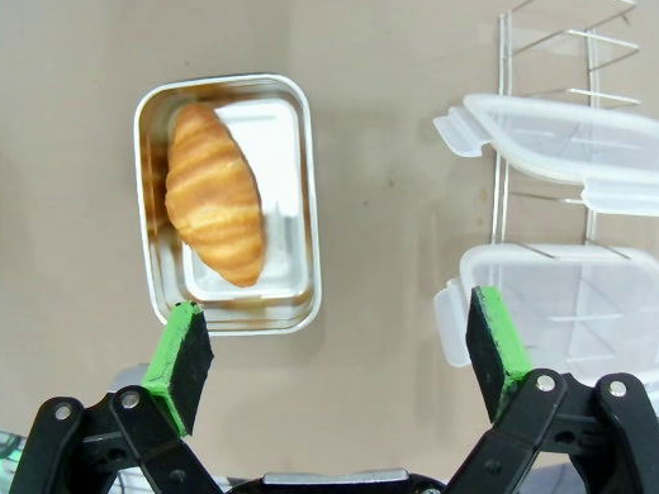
<question>How long is the croissant at (x=212, y=193)? Give it in centimeters. A rough figure will do.</question>
<answer>about 13 cm</answer>
<question>will need to grip the croissant at (x=212, y=193), how wide is it
Give it in centimeters. A rough figure will do.</question>
<answer>about 7 cm</answer>
<question>Can you estimate how wide the container at (x=262, y=108) actually is? Give it in centimeters. A rough figure will do.</question>
<answer>about 13 cm</answer>
